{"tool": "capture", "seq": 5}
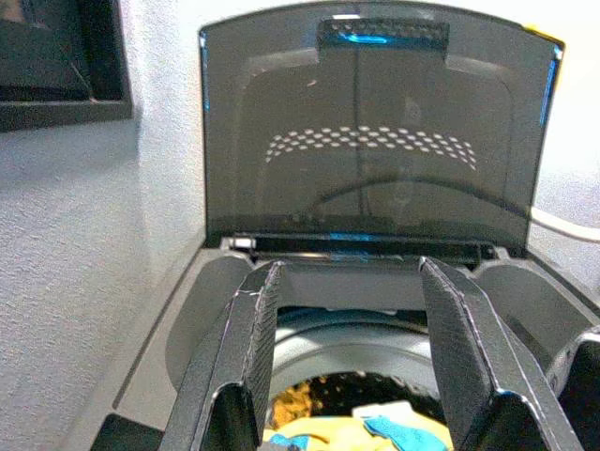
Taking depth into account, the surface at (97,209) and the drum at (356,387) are 46 cm apart.
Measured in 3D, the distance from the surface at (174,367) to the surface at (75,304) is 24 cm.
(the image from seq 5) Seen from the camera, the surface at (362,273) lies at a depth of 48 cm.
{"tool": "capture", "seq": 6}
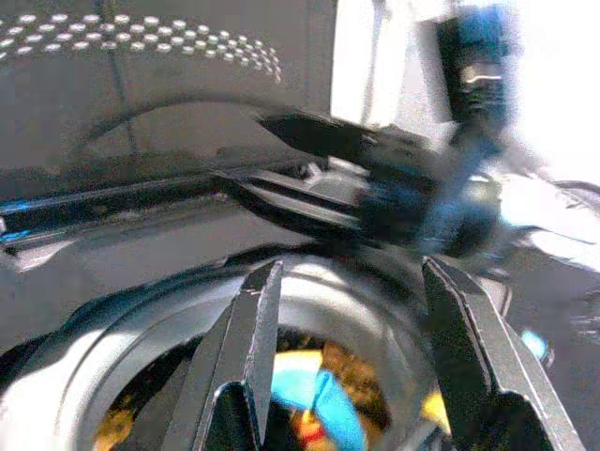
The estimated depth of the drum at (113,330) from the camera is 42 cm.
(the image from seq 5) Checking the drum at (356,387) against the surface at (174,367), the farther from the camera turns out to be the drum at (356,387).
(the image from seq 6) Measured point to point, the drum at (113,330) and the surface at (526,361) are 44 cm apart.
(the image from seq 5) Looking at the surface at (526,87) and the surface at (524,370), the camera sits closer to the surface at (524,370).
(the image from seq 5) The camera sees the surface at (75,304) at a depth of 47 cm.
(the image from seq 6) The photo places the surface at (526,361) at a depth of 7 cm.
